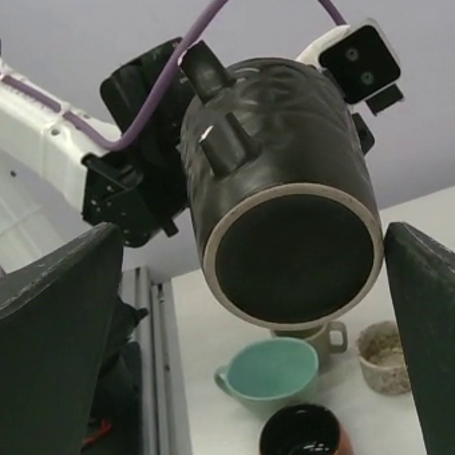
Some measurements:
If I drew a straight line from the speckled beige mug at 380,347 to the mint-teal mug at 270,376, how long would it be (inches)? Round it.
about 5 inches
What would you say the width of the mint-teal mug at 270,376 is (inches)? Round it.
about 4 inches
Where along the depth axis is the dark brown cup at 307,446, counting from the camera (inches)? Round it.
about 18 inches
